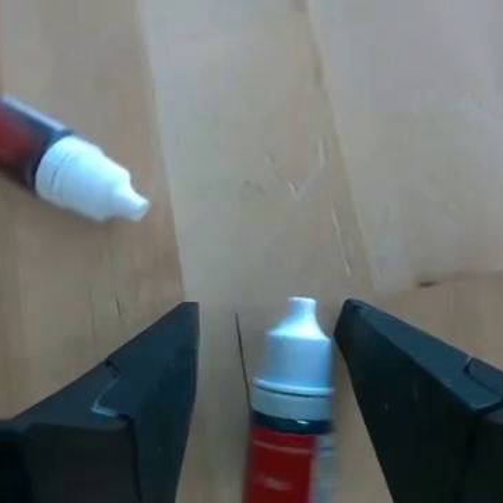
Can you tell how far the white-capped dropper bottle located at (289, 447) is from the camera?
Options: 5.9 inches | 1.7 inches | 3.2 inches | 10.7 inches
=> 3.2 inches
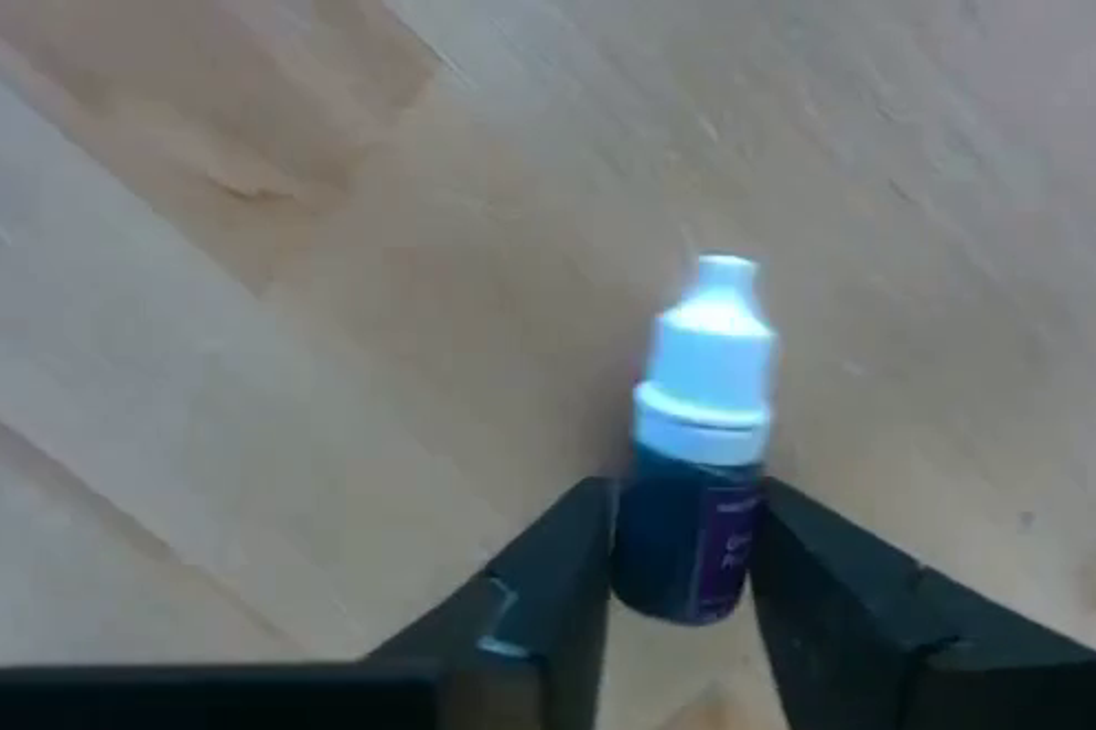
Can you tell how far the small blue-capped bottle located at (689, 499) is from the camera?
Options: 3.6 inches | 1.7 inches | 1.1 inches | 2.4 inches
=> 3.6 inches
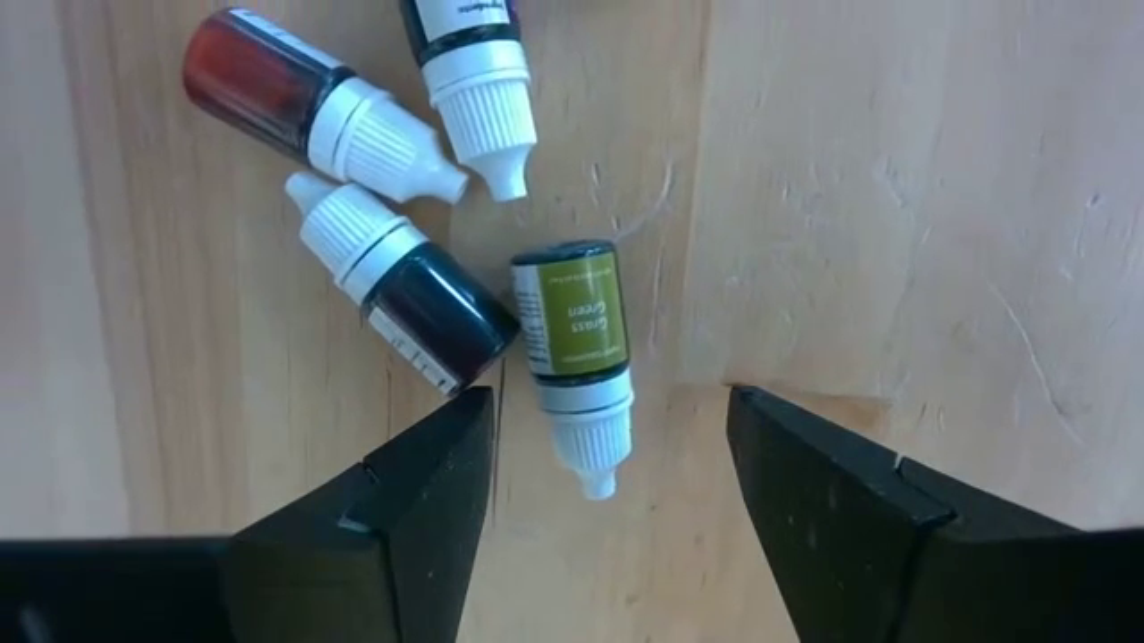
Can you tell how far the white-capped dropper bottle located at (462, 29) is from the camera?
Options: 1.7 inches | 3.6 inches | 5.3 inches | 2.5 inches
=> 3.6 inches
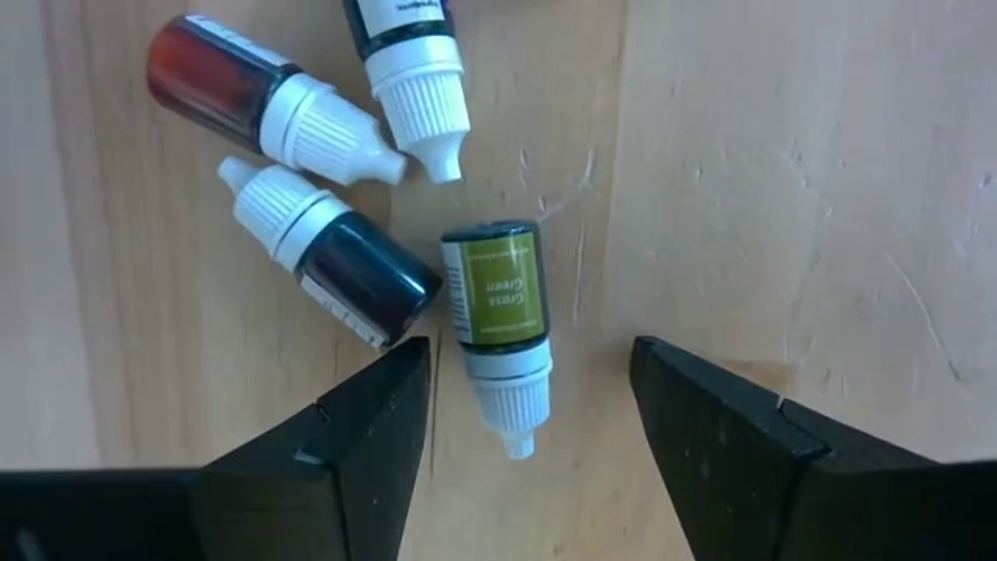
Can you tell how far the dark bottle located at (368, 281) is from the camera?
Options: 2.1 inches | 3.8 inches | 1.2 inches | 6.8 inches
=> 3.8 inches
